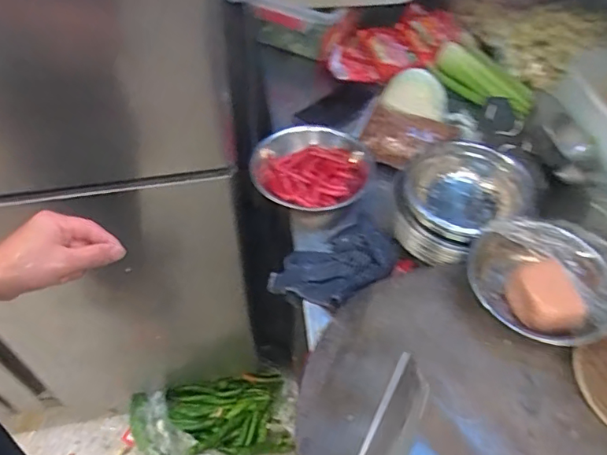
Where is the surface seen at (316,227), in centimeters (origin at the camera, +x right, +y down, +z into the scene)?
(2.0, -0.1, 79.7)

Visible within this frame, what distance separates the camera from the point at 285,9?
0.987 metres

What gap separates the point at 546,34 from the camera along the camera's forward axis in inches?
41.17

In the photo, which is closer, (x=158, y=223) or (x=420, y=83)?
(x=420, y=83)

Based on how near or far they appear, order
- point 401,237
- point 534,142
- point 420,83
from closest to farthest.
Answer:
1. point 401,237
2. point 534,142
3. point 420,83

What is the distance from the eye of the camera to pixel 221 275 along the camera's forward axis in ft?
4.208

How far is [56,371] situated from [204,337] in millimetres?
345

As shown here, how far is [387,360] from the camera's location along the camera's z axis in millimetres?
569

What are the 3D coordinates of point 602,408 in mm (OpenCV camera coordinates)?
(313, 190, 530)

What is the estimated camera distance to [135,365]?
1.322m

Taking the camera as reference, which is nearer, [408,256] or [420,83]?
[408,256]

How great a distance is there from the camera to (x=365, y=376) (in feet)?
1.823

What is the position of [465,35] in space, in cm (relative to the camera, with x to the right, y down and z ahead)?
(35.8, -42.4, 111.8)

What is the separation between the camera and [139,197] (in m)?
1.299

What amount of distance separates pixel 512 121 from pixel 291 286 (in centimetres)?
47.5

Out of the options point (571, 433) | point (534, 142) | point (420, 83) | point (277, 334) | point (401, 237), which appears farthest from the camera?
point (277, 334)

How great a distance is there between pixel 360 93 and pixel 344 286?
0.458 meters

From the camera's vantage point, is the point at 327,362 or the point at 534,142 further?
the point at 534,142

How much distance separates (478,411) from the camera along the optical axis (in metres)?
0.531

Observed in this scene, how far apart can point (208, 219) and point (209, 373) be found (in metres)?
0.402

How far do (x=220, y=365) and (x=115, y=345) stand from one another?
0.279m

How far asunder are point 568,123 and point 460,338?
20.08 inches

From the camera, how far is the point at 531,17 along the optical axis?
113.9 centimetres
